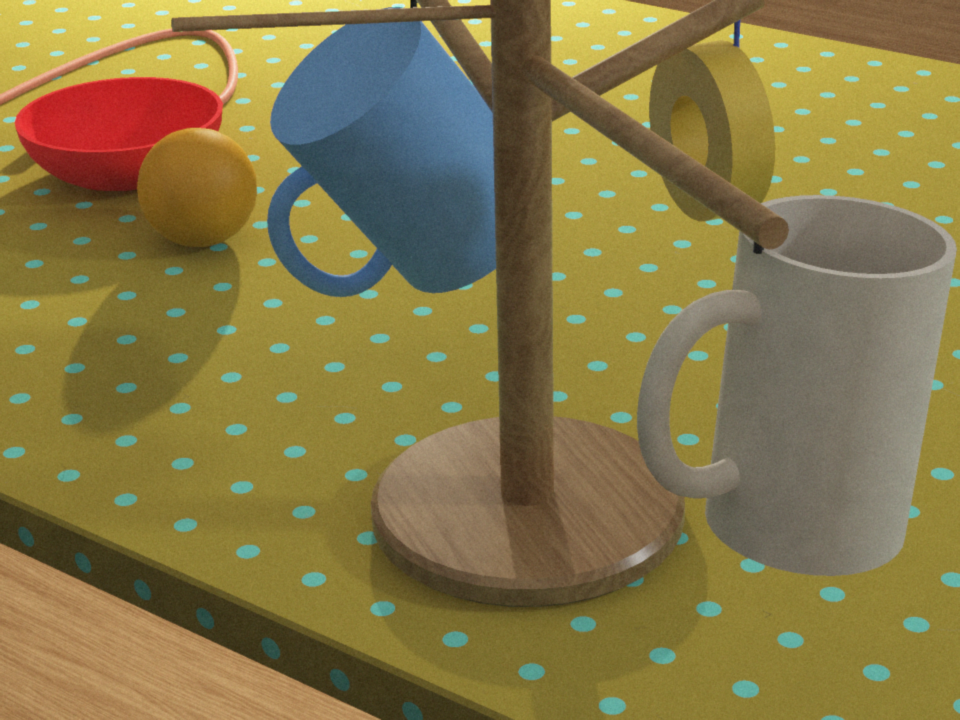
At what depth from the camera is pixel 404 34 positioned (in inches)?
31.56

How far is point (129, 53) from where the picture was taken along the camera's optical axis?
135.0 centimetres

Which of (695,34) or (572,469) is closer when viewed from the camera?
(695,34)

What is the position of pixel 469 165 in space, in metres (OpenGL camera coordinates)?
(-0.005, 0.085, -0.810)

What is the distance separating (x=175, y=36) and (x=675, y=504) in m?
0.732

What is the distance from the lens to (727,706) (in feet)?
2.269

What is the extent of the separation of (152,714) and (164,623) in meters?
0.168

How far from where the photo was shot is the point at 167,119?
118.5 cm

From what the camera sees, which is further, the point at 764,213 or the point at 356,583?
the point at 356,583

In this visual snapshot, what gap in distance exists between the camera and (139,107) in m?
1.190

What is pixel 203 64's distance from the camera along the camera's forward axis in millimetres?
1325

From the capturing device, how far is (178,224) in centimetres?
102.3

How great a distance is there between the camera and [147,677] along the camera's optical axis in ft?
6.961

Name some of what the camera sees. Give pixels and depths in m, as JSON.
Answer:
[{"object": "bowl", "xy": [111, 126], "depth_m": 1.185}]

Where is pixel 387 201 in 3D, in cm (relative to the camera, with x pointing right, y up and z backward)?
(-4.0, 6.9, -80.8)

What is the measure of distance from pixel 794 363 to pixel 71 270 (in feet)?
1.882

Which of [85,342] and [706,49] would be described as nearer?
[706,49]

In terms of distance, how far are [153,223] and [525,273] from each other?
361 millimetres
